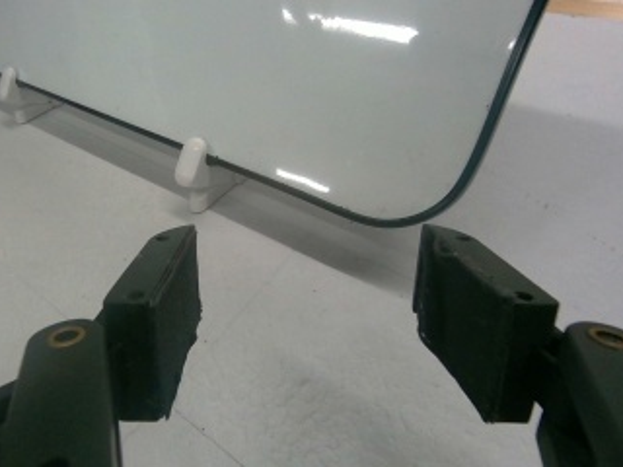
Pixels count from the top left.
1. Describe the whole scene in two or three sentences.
A glossy white board with a dark edge and a rounded corner is mounted on a pale wall, with white clips along its lower edge. Bright reflections show on its surface, and it casts a soft shadow on the wall. The two dark jaws of a gripper reach in from the bottom left and bottom right, with nothing between them.
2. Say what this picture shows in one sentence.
A robot gripper's two dark jaws are open in front of a white wall, below the rounded corner of a glossy white board held by white clips.
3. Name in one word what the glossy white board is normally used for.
Writing
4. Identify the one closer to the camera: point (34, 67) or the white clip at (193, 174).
The white clip at (193, 174).
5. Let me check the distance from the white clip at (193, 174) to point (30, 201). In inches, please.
4.1 inches.
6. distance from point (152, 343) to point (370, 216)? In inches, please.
4.2 inches.
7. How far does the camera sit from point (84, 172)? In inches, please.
9.1 inches.
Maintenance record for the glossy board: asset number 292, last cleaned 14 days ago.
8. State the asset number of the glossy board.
Asset number 292
